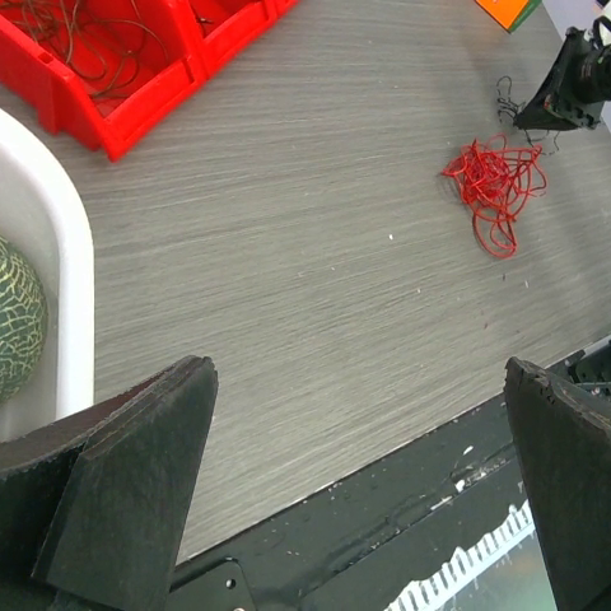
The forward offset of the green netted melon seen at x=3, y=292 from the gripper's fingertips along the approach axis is 8 cm.
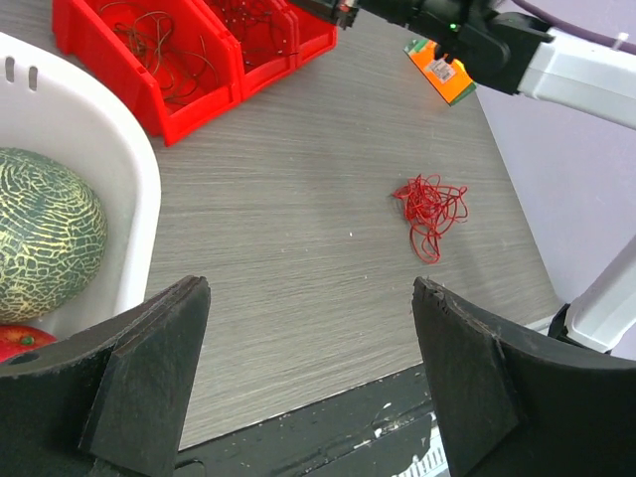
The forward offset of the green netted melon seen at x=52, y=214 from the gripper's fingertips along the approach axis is 8 cm.
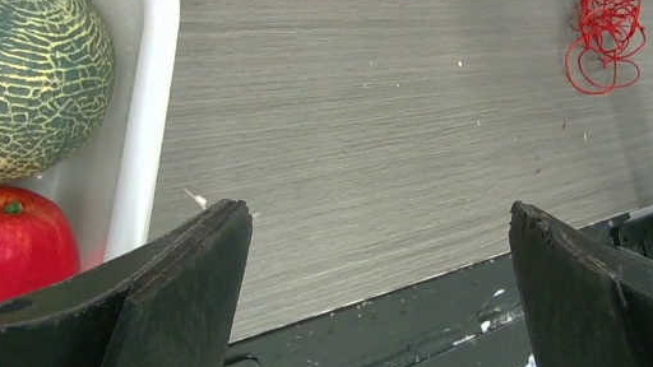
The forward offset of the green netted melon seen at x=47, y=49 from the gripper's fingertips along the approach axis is 9 cm.
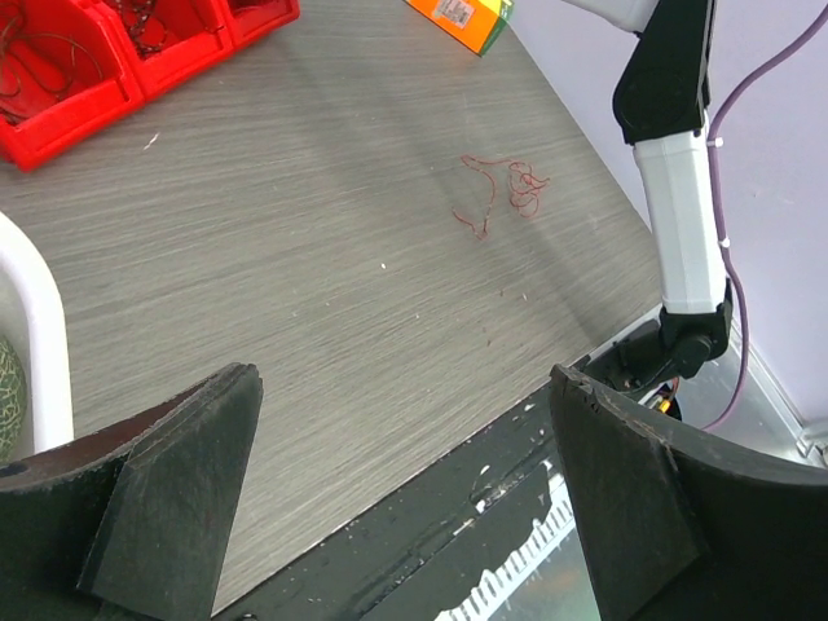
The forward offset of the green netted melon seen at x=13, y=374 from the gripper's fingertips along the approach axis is 6 cm.
